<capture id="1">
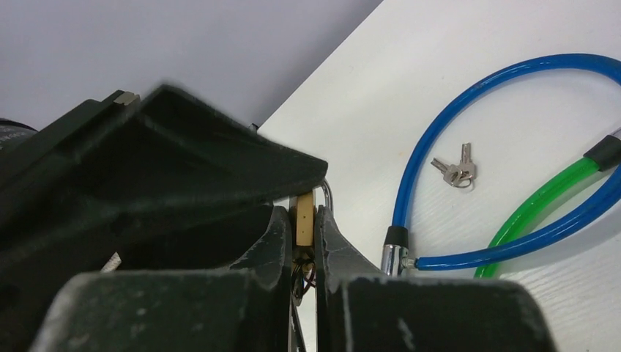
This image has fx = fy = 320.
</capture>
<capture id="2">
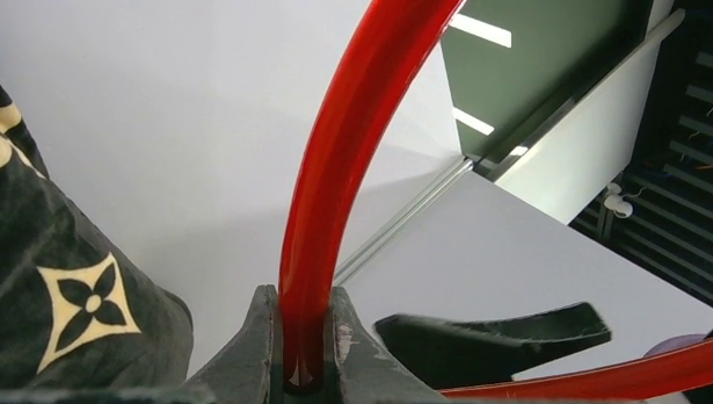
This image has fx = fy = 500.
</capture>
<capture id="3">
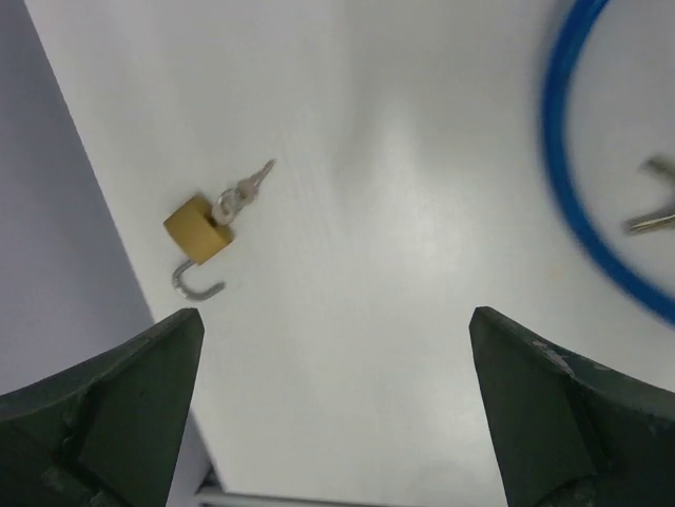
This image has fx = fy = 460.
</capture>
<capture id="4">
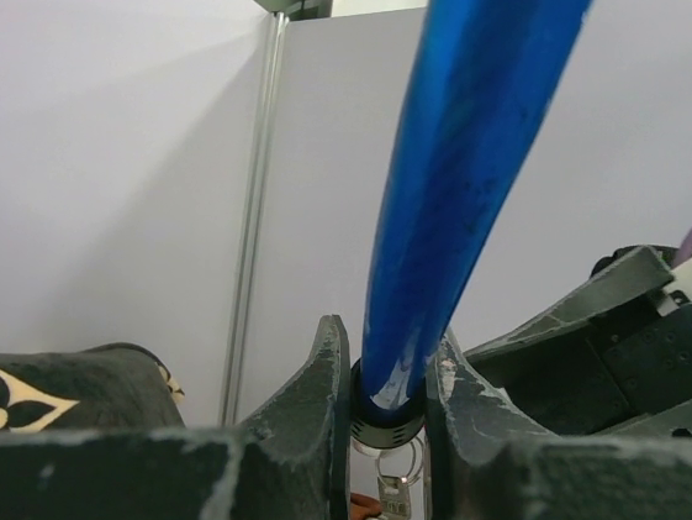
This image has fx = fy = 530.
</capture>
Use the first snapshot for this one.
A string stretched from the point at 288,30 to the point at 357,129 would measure 10 in.
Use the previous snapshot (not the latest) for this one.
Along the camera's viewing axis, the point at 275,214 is 11 in out.
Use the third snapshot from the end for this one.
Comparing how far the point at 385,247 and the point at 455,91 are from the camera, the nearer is the point at 385,247.
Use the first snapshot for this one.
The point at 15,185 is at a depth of 4 in.
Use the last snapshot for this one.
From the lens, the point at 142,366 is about 31 in away.
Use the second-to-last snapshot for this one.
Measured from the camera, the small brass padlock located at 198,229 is 12 in away.
